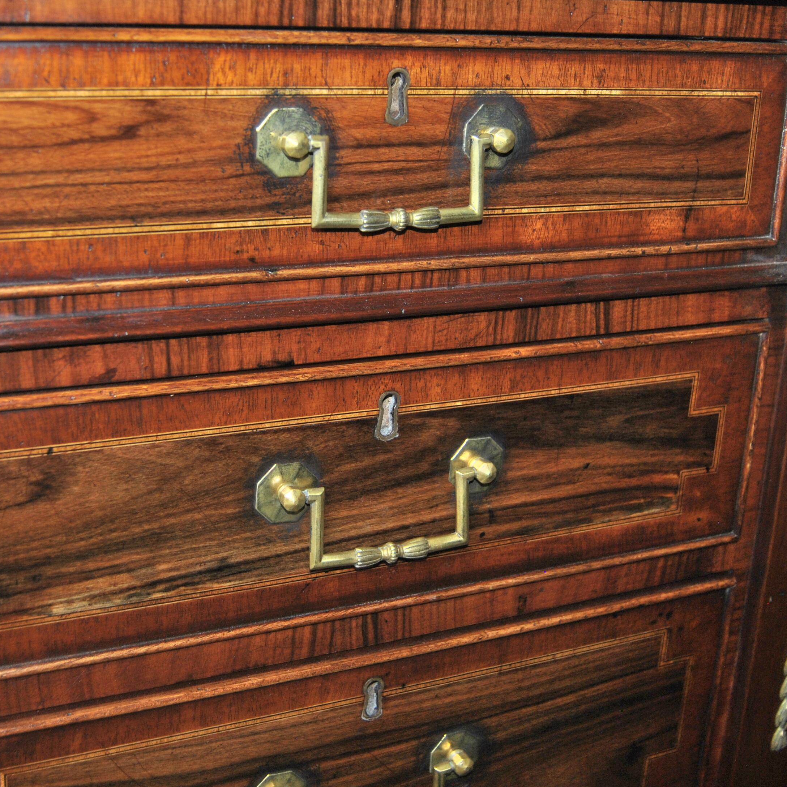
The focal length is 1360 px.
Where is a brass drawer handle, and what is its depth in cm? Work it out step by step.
Pixel: (315, 153)
Edges: (256, 155), (480, 192)
Size in the image = sqrt((480 - 256)^2 + (192 - 155)^2) = 227 px
Actual size ≈ 10.5 cm
Distance = focal length * actual size / size in the image = 1360 * 10.5 / 227 = 62.9 cm
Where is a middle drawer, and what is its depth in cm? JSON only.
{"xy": [260, 492], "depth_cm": 66.3}
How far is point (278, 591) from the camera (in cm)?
68.3
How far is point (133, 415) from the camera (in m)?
0.632
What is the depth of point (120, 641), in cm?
65.7
